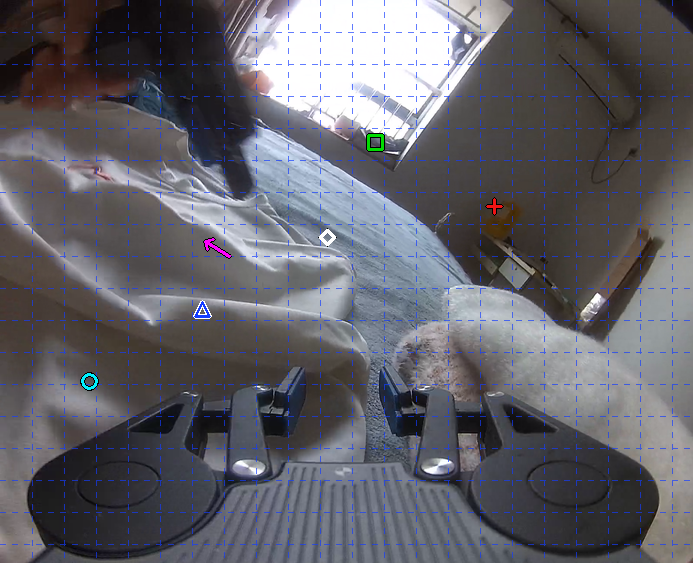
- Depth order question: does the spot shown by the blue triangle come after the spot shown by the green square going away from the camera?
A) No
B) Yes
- A
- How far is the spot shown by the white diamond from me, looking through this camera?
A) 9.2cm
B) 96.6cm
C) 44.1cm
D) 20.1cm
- C
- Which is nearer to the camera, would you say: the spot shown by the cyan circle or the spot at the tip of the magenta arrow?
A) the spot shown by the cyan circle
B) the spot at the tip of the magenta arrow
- A
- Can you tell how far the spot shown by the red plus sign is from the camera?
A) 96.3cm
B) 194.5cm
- B
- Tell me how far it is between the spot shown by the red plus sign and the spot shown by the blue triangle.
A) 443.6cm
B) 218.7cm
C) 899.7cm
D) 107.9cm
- B
